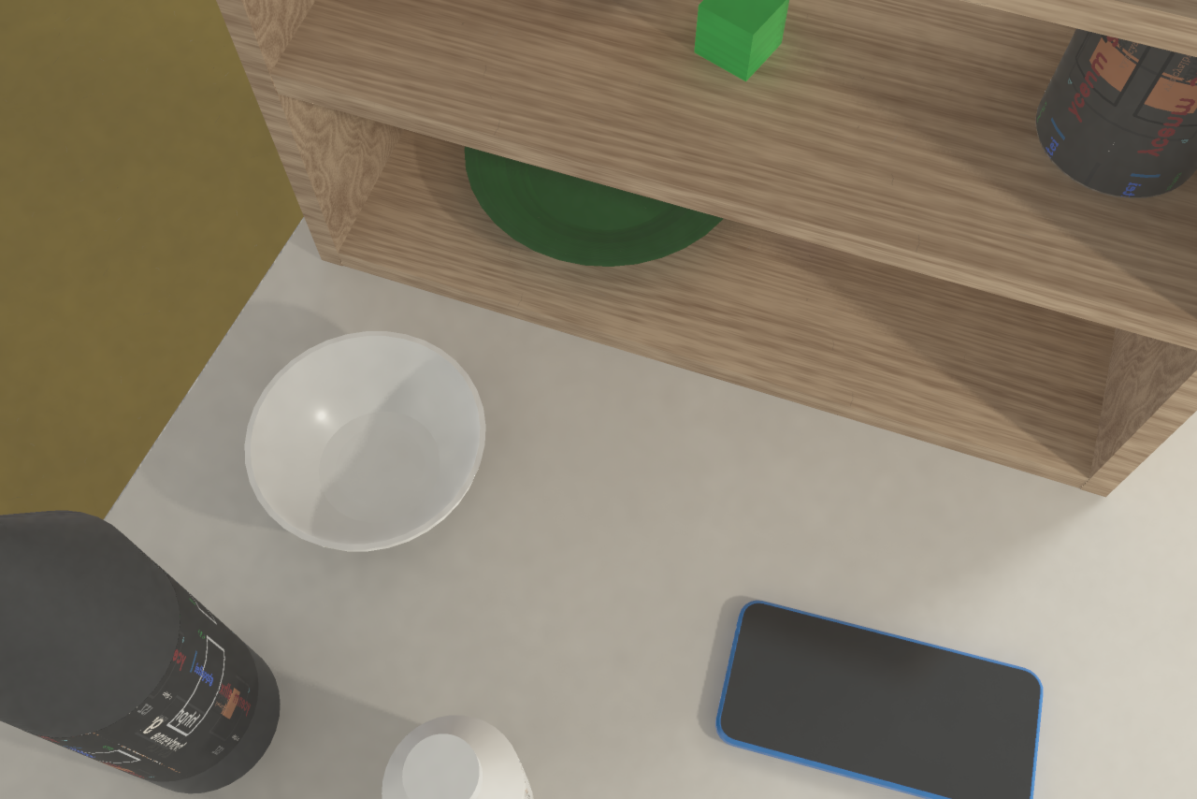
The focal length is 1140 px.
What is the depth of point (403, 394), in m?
0.639
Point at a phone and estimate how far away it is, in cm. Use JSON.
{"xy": [879, 706], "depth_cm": 56.4}
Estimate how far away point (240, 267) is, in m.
1.490
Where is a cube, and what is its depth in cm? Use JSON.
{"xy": [740, 33], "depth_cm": 51.7}
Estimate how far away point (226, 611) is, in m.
0.597
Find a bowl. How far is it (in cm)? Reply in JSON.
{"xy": [365, 441], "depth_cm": 63.5}
